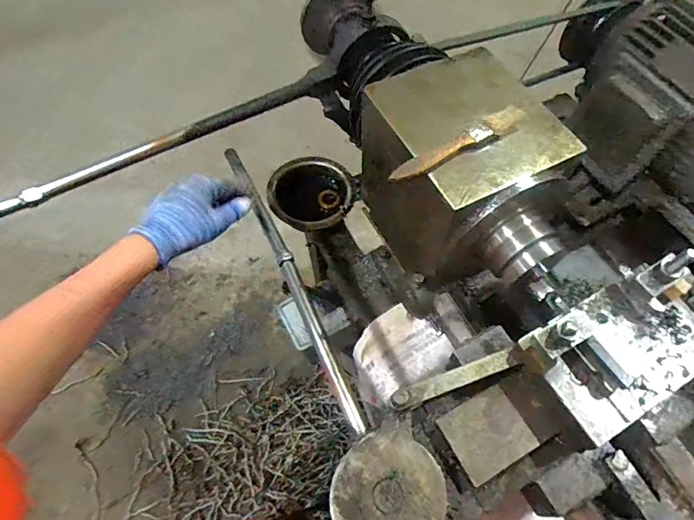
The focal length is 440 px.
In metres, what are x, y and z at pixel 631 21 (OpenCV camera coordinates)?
(0.387, -0.325, 0.559)

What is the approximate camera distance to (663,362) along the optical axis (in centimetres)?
39.4

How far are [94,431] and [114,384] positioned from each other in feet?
0.429

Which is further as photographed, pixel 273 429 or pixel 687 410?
pixel 273 429

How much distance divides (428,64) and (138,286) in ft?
4.030

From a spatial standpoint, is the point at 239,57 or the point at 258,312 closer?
the point at 239,57

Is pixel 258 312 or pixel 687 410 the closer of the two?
pixel 687 410

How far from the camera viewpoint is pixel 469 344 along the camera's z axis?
473mm

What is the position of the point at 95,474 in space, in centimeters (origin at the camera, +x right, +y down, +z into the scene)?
(-67.0, 57.8, 124.4)

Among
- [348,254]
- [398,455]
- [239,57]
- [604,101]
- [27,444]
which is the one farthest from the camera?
[27,444]

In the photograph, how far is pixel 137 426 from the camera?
1280mm

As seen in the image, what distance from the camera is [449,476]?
16.04 inches

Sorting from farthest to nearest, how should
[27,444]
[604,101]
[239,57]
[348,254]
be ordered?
[27,444] > [239,57] > [348,254] > [604,101]

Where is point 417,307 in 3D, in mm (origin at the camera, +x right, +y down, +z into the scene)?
(87, 59, 526)

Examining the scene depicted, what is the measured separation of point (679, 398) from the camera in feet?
1.418

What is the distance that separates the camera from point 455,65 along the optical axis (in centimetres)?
45.1

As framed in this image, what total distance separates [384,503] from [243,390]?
3.263ft

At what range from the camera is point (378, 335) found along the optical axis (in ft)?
2.064

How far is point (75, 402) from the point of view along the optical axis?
130.8 centimetres

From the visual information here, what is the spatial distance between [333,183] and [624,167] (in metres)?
0.414

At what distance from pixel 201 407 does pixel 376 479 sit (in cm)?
100.8

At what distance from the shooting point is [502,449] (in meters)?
0.397

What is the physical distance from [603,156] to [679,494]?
40.2cm
